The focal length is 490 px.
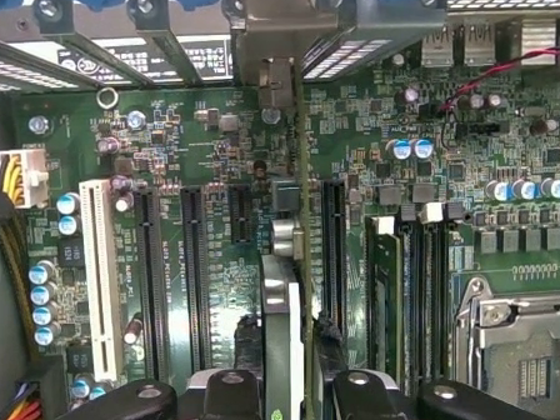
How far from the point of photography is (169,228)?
217 mm

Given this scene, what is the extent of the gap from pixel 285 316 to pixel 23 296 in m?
0.133

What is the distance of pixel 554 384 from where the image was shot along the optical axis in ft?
0.790

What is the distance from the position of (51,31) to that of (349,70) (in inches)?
4.30

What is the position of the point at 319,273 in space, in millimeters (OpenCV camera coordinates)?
(18, 28, 224)

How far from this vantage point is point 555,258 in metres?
0.233

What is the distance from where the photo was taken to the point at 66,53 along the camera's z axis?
13.8 centimetres

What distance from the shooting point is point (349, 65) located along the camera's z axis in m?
0.168

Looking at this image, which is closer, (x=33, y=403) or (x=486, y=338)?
(x=33, y=403)

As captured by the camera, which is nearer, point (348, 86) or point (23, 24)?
point (23, 24)

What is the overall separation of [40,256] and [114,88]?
0.265 ft

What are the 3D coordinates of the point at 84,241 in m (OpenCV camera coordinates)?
(-0.082, 0.013, 0.202)

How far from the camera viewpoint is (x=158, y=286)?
22.0 cm

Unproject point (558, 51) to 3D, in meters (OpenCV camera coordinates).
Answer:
(0.091, -0.052, 0.160)

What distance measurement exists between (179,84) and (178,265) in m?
0.080

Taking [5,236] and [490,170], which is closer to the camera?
[5,236]

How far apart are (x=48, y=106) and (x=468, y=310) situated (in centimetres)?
20.9

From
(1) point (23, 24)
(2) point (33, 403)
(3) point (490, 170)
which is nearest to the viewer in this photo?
(1) point (23, 24)

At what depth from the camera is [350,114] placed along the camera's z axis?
0.217 metres

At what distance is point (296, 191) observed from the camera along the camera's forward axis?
6.48 inches

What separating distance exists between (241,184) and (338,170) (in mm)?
43

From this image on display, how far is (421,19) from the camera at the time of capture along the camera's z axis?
10.7 cm

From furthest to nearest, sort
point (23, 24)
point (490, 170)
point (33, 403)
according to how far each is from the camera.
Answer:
point (490, 170)
point (33, 403)
point (23, 24)
